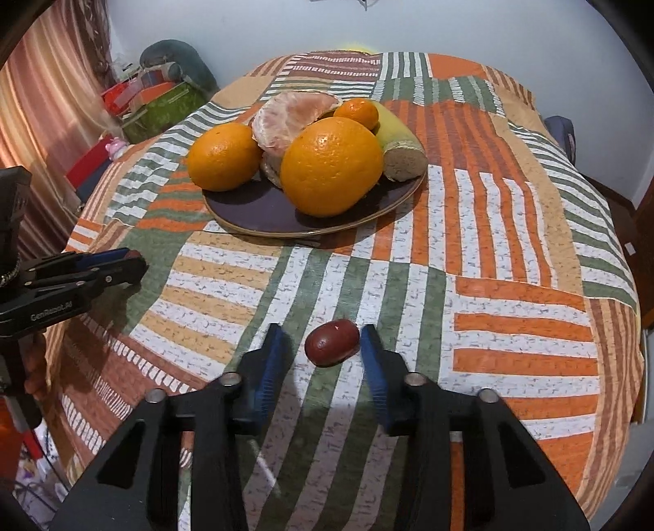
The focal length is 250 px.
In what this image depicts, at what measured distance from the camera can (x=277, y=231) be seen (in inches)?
6.31

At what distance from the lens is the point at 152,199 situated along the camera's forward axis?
9.41 inches

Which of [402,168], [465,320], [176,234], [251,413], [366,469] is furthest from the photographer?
[176,234]

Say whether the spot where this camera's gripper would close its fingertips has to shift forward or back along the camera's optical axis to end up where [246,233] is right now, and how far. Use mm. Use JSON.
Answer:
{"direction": "forward", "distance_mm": 45}

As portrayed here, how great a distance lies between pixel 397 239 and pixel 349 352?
0.257ft

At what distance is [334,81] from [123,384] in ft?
1.734

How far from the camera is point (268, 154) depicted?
0.170 meters

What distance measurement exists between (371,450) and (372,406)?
23mm

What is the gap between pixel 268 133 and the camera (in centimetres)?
15.7

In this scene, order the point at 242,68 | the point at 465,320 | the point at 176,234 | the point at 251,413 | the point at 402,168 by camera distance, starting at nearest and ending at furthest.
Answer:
the point at 251,413, the point at 465,320, the point at 402,168, the point at 176,234, the point at 242,68

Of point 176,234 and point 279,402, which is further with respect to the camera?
point 176,234

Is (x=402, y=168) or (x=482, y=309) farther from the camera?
(x=402, y=168)

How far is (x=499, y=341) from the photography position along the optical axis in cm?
10.8

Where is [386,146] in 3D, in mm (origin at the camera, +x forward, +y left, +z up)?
(148, -44, 82)

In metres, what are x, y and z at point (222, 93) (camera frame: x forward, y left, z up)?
(0.388, 0.196, 0.355)

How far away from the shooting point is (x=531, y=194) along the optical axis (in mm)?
152

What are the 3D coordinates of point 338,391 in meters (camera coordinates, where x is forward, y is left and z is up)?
(0.110, -0.009, -0.057)

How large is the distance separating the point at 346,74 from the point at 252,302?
48.6 centimetres

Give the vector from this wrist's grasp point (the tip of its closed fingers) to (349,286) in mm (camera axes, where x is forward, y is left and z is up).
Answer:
(13, -15, 28)

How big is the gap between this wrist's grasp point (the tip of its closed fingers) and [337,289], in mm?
30

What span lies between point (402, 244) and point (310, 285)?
63 millimetres

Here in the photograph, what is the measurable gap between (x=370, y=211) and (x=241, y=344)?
0.359 feet

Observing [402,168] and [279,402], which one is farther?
[402,168]

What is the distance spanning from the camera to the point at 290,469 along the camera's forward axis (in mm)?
89

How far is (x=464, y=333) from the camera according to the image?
0.385 ft

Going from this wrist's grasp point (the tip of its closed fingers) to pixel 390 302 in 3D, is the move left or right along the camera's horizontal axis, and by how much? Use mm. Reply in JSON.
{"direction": "right", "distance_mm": 38}

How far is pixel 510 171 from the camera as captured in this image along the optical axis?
172mm
